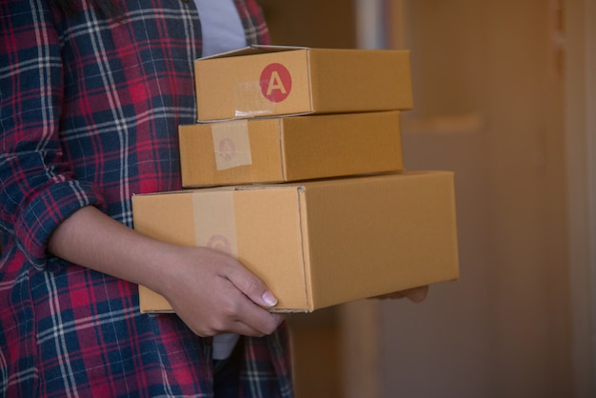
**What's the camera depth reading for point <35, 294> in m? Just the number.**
1.38

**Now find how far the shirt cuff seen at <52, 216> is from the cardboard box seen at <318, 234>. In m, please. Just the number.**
0.28

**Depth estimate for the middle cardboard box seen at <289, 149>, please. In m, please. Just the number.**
1.32

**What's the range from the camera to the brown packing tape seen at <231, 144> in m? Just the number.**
1.36

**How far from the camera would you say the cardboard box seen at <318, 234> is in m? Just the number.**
1.26

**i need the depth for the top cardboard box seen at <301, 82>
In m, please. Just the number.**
1.32

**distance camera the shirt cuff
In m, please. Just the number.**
1.31

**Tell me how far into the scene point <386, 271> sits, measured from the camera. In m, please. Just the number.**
1.35

